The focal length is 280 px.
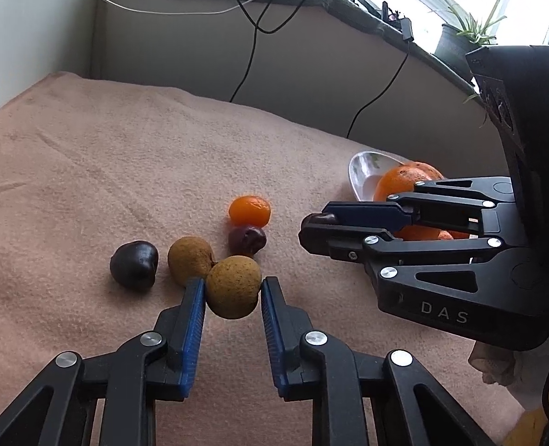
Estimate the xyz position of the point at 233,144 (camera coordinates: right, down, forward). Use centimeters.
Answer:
(-3.9, -7.7, 26.6)

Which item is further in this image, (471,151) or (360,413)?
(471,151)

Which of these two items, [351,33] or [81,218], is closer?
[81,218]

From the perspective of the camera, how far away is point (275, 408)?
0.122m

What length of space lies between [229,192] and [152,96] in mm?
164

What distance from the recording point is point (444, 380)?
16.9cm

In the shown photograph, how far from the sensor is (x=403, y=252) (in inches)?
4.58

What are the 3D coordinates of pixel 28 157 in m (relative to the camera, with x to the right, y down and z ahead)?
(-0.191, -0.051, 0.155)

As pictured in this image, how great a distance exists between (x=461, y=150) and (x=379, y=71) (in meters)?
0.368

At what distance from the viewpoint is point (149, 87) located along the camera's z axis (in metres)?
0.290

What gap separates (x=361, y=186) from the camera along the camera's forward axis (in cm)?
27.1

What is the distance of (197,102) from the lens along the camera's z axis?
30.0 centimetres

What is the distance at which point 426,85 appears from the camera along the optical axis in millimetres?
481

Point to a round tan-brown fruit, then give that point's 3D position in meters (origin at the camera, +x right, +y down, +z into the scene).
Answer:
(233,293), at (-0.016, 0.029, 0.111)

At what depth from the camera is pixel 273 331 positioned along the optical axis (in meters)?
0.086

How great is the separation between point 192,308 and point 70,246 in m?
0.100

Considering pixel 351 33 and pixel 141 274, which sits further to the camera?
pixel 351 33

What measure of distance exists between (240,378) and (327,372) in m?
0.079
